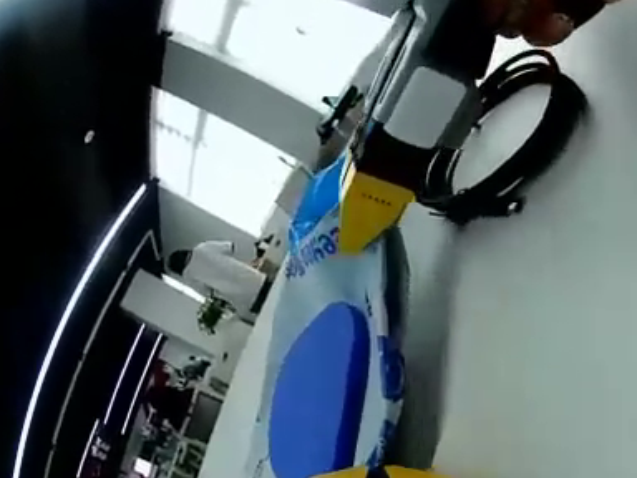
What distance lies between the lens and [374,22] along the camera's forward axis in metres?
1.99

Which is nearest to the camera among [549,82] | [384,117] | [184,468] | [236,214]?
[384,117]

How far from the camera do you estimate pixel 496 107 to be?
0.23 metres

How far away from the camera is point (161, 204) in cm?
471.9

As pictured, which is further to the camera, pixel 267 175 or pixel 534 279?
pixel 267 175

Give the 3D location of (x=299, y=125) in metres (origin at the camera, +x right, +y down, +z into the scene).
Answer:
(-0.185, -0.945, 2.832)

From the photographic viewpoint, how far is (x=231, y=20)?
2291mm

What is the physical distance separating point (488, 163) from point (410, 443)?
0.16 metres

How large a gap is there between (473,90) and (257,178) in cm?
368.1

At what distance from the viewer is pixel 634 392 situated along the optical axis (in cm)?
5.3

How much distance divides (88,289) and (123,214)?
99.9 centimetres

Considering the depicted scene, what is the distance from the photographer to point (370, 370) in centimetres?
14.9

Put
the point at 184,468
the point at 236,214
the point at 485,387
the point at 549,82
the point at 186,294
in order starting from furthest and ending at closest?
the point at 186,294 > the point at 236,214 > the point at 184,468 > the point at 549,82 > the point at 485,387

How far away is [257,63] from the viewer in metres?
2.56

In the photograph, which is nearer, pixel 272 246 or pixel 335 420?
pixel 335 420

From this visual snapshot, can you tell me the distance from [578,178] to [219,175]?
13.088 feet

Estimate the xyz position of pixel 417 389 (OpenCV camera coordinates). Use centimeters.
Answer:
(4.2, 6.6, 14.1)

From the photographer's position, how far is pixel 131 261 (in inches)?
181.86

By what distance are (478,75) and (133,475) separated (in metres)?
3.35

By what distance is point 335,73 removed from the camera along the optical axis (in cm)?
241.7

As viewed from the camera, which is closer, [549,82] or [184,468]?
[549,82]

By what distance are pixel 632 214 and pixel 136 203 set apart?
4819 millimetres

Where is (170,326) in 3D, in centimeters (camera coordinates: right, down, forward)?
(-221.8, 115.9, 473.8)
